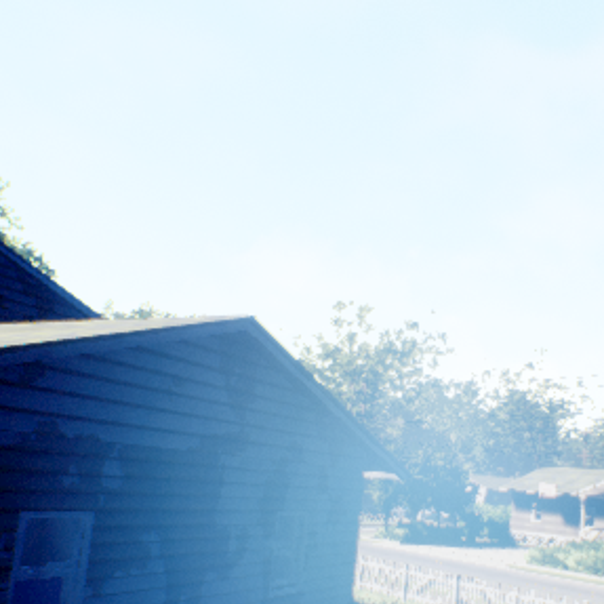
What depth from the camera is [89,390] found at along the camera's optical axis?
9.59 m

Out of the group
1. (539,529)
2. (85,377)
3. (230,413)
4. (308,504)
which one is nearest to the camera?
(85,377)

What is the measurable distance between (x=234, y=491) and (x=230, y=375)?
199 centimetres

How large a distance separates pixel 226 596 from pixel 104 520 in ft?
9.69

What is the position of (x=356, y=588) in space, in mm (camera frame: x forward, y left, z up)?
(24898, -2077, -11192)

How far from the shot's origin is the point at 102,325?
39.7ft

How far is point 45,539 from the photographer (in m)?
20.1

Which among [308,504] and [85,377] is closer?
[85,377]

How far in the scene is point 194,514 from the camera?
10.9 meters

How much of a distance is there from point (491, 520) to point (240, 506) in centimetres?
4638

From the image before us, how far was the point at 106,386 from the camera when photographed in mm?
9806

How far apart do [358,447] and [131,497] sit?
6249 mm

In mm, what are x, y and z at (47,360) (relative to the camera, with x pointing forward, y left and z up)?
(9158, 3066, -840)

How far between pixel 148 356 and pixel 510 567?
30.3m

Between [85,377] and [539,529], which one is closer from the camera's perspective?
[85,377]

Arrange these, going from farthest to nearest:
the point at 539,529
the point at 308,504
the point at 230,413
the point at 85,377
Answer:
the point at 539,529
the point at 308,504
the point at 230,413
the point at 85,377

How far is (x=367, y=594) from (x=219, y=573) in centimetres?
1445

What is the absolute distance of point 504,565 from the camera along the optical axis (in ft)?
115

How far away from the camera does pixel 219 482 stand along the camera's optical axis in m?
11.4

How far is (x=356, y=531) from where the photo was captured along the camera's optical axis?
14.7 meters

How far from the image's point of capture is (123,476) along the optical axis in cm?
986

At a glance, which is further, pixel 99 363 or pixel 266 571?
pixel 266 571

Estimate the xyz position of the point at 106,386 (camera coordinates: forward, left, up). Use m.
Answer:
(9.81, 2.57, -1.25)
